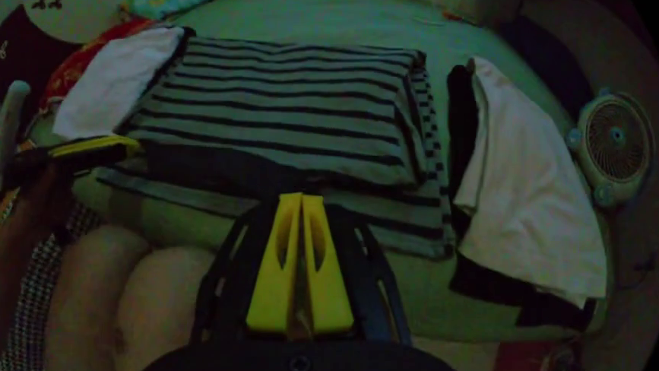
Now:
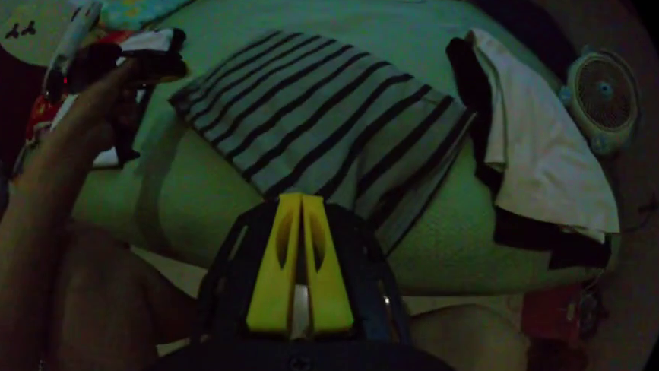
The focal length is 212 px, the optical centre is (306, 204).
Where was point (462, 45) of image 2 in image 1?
[463, 73]
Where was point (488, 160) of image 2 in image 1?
[458, 201]
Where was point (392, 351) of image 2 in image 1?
on the gripper
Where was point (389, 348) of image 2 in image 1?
on the gripper
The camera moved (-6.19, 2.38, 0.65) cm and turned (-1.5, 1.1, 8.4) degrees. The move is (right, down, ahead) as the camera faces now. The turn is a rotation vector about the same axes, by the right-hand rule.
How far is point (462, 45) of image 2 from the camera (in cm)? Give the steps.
Same point in image 1: (463, 73)
Lens distortion: too large to triangulate
Depth by eye ≈ 29.9 cm
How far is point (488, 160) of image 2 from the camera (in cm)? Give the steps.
Same point in image 1: (458, 201)
Lens distortion: too large to triangulate
Depth by eye ≈ 22.2 cm
